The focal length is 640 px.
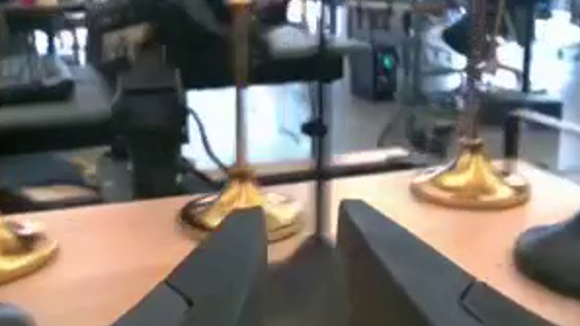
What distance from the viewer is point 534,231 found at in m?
0.31

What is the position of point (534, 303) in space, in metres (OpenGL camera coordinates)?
(0.096, -0.055, -0.261)

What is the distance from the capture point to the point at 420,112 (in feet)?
9.61

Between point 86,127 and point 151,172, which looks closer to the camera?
point 151,172

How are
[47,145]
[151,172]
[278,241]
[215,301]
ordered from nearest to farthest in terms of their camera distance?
[215,301] < [278,241] < [151,172] < [47,145]

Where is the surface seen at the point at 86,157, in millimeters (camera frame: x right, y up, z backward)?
(-320, 10, -975)

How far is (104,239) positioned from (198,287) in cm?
26.1

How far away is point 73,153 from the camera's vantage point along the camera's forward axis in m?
0.99

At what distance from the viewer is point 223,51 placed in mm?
457

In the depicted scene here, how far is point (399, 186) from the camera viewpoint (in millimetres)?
394

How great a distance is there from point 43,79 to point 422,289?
1.12m

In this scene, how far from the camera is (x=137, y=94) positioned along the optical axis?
2.177 ft

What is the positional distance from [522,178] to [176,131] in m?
0.40

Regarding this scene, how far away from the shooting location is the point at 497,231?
32.9 centimetres

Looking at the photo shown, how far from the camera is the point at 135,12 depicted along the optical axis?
0.45m

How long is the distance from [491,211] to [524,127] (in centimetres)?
11.7

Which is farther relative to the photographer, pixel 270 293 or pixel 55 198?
pixel 55 198

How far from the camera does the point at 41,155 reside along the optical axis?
979 mm

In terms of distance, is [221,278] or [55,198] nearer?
[221,278]

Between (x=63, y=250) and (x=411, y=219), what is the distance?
17.9cm

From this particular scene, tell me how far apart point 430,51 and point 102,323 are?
471.5 centimetres

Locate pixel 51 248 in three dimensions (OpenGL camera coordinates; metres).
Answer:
(-0.115, -0.041, -0.299)

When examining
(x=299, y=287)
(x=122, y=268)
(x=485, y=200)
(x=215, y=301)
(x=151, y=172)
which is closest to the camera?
(x=215, y=301)
